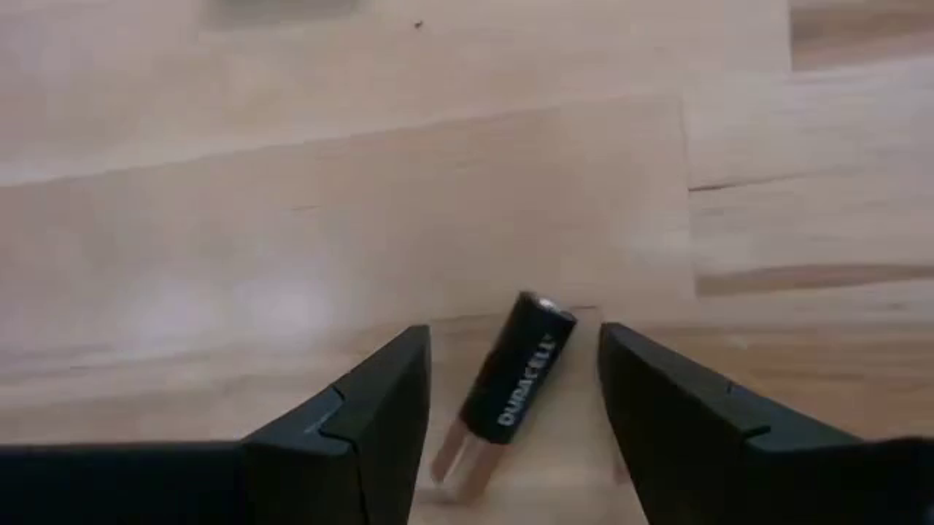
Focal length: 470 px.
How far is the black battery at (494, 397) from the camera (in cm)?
11.0
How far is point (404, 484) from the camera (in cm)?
8.2
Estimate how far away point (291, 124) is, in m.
0.119
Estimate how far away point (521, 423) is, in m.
0.118
